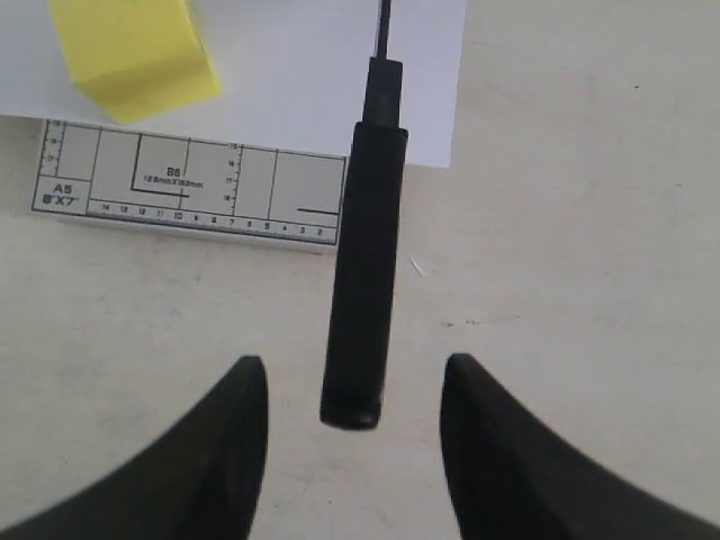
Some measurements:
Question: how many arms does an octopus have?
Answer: An octopus has eight arms.

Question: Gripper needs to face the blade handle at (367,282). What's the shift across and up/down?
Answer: right 0.4 cm, up 0.1 cm

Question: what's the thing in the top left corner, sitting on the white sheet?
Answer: a yellow block

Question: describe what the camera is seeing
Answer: A black gripper is open around the end of a long black handle, with a white sheet, a yellow block and a ruler-marked white board on a pale, scuffed surface.

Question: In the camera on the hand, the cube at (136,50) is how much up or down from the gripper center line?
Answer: up 6.7 cm

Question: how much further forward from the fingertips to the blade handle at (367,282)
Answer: 5.7 cm

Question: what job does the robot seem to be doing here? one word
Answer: cutting

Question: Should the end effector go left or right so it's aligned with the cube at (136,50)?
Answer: left

